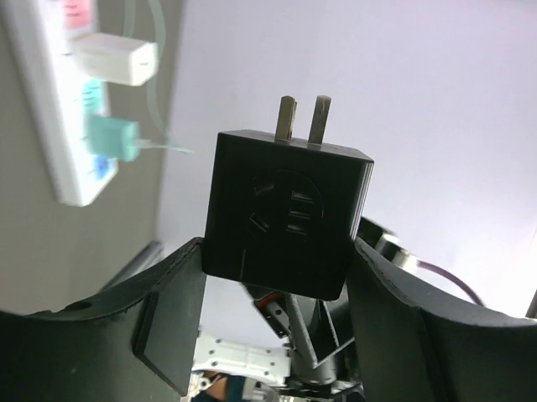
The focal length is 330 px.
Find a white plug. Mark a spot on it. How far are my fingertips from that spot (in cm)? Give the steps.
Where the fingertips would meet: pixel (274, 243), depth ≈ 14.9 cm
White plug: pixel (114, 59), depth ≈ 29.5 cm
Forward = object depth − fingertip depth = 29.5 − 14.9 = 14.6 cm
Right of the fingertips ≈ -14.5 cm
Down from the fingertips ≈ -14.9 cm
Total distance = √(forward² + right² + down²) = √(14.6² + (-14.5)² + (-14.9)²) = 25.4 cm
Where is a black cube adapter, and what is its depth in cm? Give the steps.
Location: (286, 203)
Edge pixels: (213, 175), (362, 205)
Size in pixels = √((362 − 213)² + (205 − 175)²) = 152 px
Physical size ≈ 5.6 cm
Depth = focal length × physical size / size in pixels = 330 × 5.6 / 152 = 12.2 cm
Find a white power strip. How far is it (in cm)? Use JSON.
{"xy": [64, 95], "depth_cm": 29.8}
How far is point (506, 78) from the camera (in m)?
0.72
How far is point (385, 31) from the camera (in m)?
0.70
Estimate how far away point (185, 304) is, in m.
0.11
